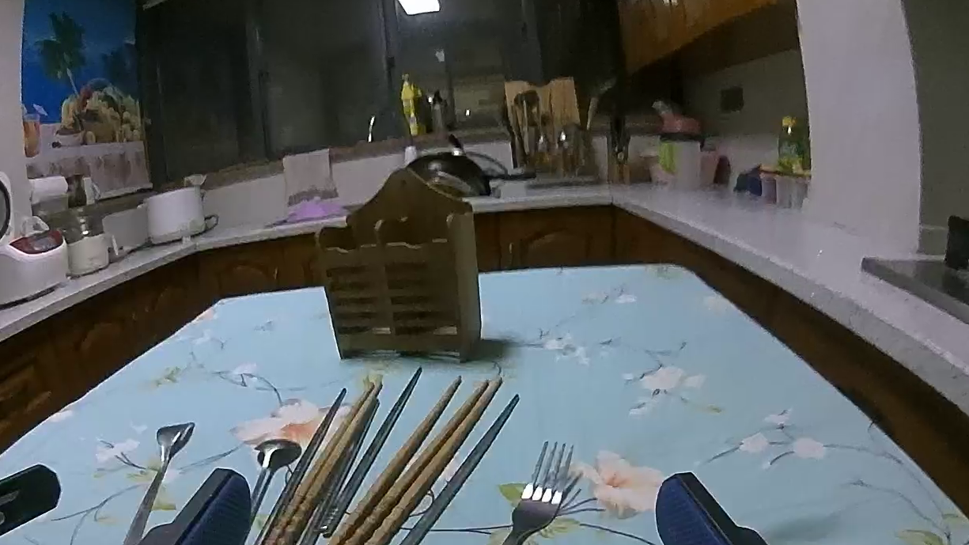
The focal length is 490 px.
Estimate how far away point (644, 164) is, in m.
1.585
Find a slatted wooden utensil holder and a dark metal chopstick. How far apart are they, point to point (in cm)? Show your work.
Slatted wooden utensil holder: pixel (399, 270), depth: about 43.3 cm
Dark metal chopstick: pixel (447, 494), depth: about 26.8 cm
Offset in the image plane: about 15.5 cm
Depth offset = 43.3 - 26.8 = 16.5 cm
Total distance = sqrt(offset in the image plane^2 + depth offset^2) = sqrt(15.5^2 + 16.5^2) = 22.6 cm
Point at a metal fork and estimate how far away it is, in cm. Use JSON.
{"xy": [543, 494], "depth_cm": 25.7}
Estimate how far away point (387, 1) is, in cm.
174.8
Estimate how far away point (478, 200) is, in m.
1.369
